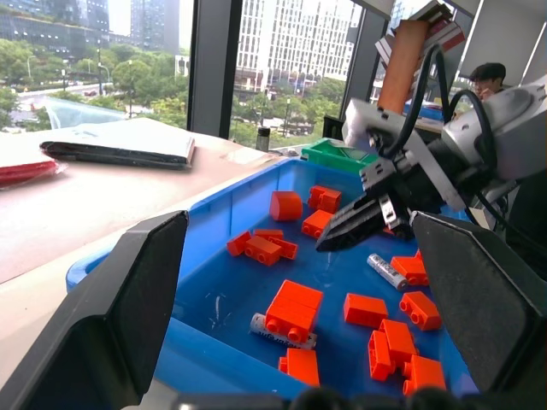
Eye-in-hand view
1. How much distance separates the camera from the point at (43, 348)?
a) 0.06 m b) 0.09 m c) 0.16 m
a)
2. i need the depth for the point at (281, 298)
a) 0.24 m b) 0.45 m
a)
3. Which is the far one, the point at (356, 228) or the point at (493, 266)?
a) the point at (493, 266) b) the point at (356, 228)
b)
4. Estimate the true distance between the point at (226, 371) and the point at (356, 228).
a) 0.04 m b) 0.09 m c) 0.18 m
c)
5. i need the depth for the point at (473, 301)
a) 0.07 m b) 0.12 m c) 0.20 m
a)
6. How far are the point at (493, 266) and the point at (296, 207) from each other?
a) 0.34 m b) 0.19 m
a)
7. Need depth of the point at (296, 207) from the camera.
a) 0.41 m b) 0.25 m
a)
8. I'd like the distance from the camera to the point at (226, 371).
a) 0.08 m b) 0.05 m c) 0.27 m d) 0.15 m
d)
